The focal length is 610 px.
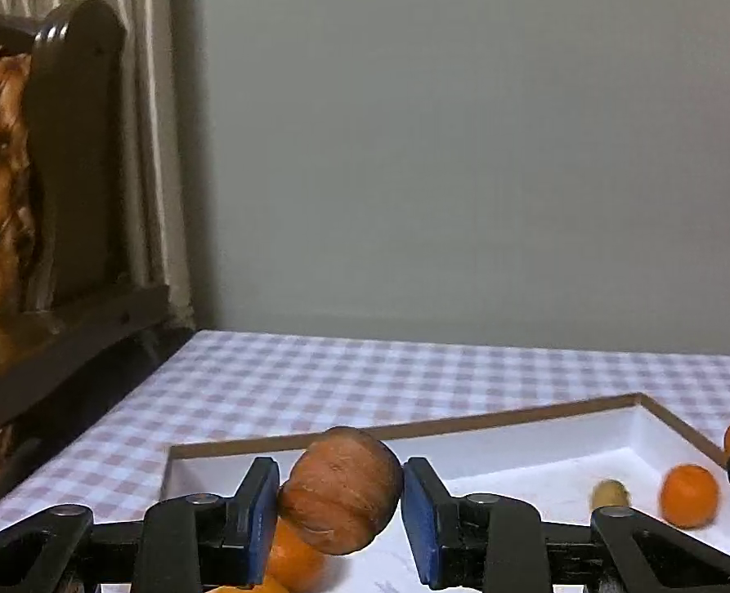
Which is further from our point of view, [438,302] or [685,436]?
[438,302]

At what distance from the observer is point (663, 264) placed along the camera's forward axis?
0.61 m

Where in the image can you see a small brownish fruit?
(611,493)

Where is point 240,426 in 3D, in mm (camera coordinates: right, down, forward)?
(-99, 103, 472)

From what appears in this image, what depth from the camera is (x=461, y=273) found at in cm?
67.0

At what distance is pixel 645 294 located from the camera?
0.62 m

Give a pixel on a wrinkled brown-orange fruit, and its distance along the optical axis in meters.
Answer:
(339, 491), 0.132 meters

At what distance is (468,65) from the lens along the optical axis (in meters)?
0.61

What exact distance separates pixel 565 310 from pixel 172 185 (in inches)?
18.32

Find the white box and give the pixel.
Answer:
(506, 479)

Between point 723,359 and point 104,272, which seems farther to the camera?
point 104,272

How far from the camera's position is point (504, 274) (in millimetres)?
658

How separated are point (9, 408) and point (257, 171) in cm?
39.2

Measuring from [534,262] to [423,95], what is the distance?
21.6cm

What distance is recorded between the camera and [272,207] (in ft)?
2.30

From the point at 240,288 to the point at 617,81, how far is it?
1.631 feet

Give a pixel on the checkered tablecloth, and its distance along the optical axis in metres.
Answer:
[309, 382], 0.557 metres

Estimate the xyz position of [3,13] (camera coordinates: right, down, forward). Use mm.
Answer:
(-452, -367, 617)

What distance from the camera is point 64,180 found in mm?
571

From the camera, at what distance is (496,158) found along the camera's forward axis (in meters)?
0.63

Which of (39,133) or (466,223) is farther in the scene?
(466,223)
